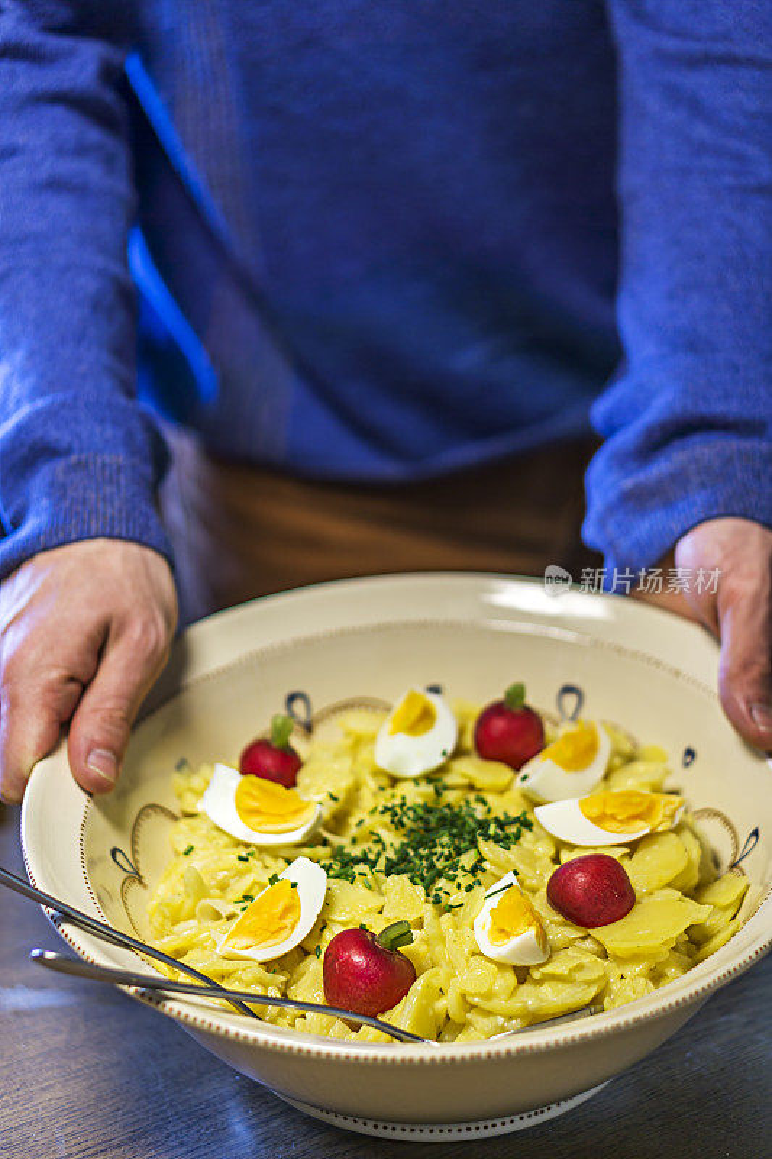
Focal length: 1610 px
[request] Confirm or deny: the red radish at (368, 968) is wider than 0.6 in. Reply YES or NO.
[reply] YES.
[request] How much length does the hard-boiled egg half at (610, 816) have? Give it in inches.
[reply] 2.2
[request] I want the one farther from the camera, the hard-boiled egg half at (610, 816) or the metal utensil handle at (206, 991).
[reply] hard-boiled egg half
